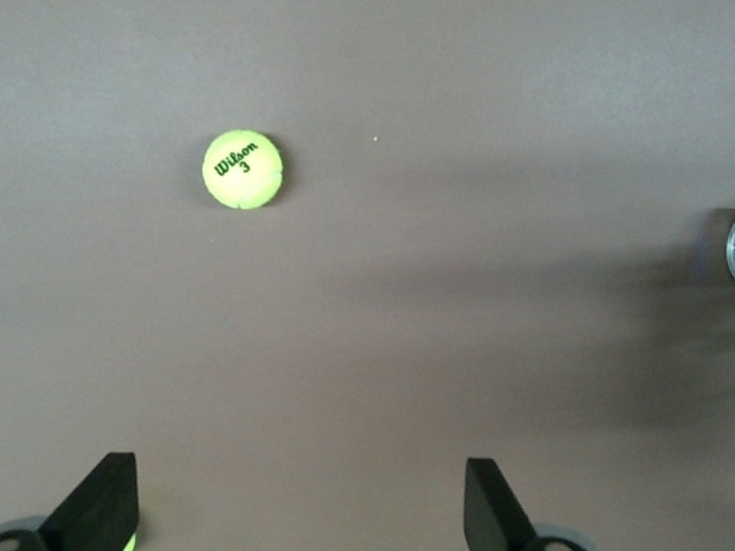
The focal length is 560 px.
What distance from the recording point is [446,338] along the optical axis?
573 mm

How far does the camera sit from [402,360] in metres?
0.57

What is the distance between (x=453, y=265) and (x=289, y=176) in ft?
0.59

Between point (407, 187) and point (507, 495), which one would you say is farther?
point (407, 187)

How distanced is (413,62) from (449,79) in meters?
0.04

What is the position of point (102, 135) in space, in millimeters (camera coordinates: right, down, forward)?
(-245, -129, 500)

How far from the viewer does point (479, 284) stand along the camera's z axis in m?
0.56

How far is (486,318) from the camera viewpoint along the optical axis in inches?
22.47

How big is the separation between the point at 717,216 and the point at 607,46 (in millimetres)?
201

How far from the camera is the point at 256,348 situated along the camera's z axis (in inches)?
22.07

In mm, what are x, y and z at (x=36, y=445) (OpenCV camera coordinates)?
(-351, 180, 568)

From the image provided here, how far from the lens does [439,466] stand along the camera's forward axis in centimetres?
60.8

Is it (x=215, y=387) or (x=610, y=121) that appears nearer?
(x=610, y=121)

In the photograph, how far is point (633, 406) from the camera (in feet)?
1.99

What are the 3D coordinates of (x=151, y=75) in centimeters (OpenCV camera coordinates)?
(-19.5, -18.0, 49.2)

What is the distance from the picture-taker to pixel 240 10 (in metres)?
0.48

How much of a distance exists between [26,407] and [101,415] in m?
0.08

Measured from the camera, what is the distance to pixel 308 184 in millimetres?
526

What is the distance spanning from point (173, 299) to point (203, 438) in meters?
0.15

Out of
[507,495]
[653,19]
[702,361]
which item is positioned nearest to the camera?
[507,495]

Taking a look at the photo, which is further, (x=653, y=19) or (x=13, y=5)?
(x=653, y=19)

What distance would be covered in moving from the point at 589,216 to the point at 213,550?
0.54m

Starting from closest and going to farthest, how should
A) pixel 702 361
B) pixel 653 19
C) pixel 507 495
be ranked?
pixel 507 495, pixel 653 19, pixel 702 361
